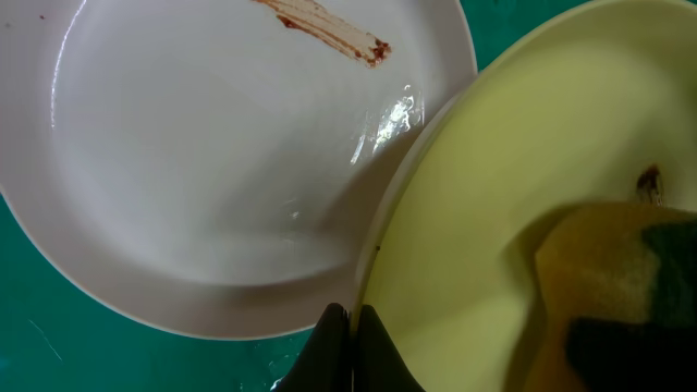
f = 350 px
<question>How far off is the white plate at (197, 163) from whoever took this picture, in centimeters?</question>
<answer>15.2 cm</answer>
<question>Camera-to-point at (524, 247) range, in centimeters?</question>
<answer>12.4 cm</answer>
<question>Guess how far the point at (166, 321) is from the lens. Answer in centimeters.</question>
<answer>14.0 cm</answer>
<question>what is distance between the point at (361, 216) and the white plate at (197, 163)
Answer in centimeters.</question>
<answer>7.4 cm</answer>
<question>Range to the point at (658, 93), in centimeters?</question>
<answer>12.3 cm</answer>
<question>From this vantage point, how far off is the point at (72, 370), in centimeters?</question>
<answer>15.2 cm</answer>
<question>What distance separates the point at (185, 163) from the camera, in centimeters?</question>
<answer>15.2 cm</answer>
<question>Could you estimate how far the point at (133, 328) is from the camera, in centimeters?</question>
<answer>15.3 cm</answer>
